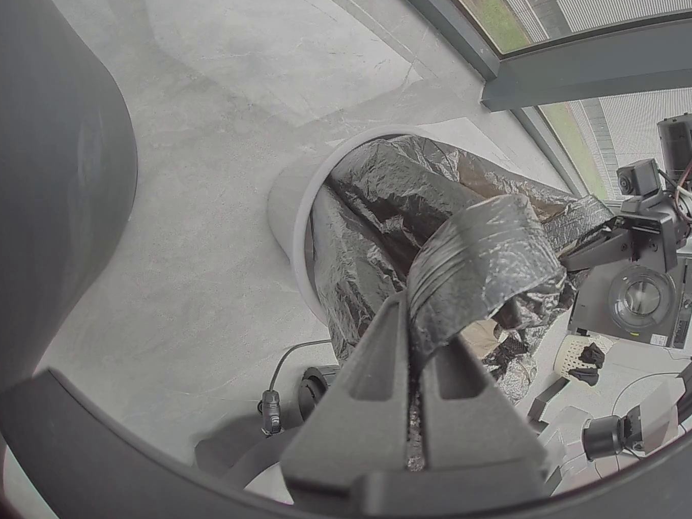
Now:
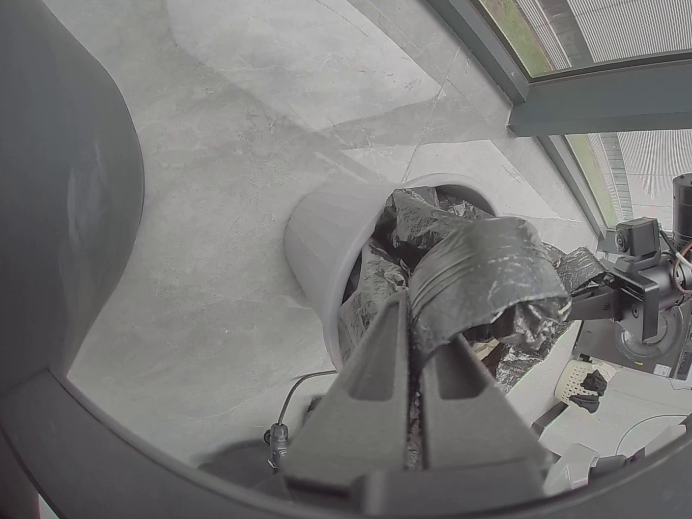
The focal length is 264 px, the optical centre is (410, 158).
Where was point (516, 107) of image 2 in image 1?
[488, 83]
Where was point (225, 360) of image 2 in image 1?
[217, 331]
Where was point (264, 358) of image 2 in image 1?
[254, 328]
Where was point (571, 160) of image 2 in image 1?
[548, 133]
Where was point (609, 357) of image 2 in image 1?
[605, 330]
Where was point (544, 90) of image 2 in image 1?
[516, 65]
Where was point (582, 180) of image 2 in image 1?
[563, 154]
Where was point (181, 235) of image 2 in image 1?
[172, 209]
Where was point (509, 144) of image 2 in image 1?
[483, 119]
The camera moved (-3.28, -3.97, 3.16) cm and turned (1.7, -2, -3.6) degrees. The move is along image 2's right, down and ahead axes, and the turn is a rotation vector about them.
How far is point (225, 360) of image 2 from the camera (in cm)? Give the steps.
In image 1: (217, 331)
Lens distortion: too large to triangulate
Depth ≈ 28.2 cm
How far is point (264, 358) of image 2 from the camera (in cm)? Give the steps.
In image 1: (254, 328)
Lens distortion: too large to triangulate
Depth ≈ 32.0 cm
